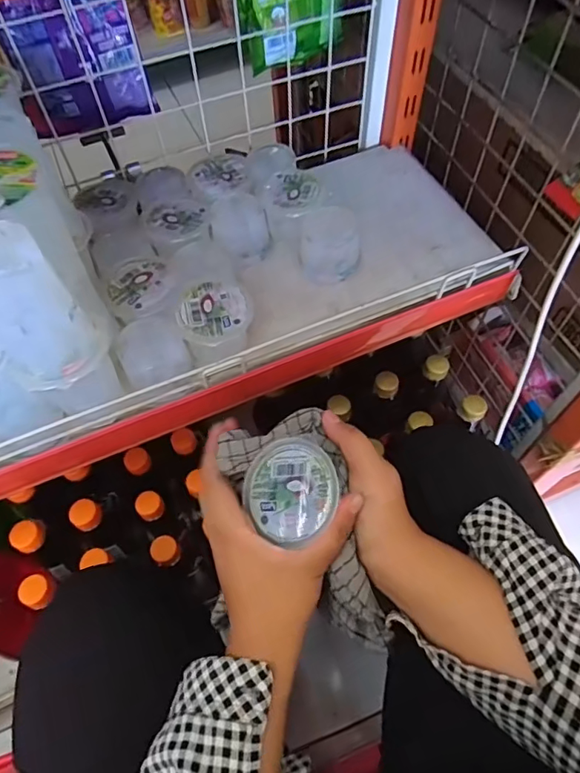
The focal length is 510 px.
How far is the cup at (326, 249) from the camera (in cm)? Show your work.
Edges: (330, 205), (330, 283)
Physical size ≈ 7.9 cm
Apparent size = 283 - 205 = 78 px
Distance from the camera = focal length × physical size / apparent size = 510 × 7.9 / 78 = 51.7 cm
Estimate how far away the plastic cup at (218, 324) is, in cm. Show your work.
Edges: (200, 282), (232, 356)
Physical size ≈ 7.3 cm
Apparent size = √((232 - 200)² + (356 - 282)²) = 81 px
Distance from the camera = focal length × physical size / apparent size = 510 × 7.3 / 81 = 46.0 cm
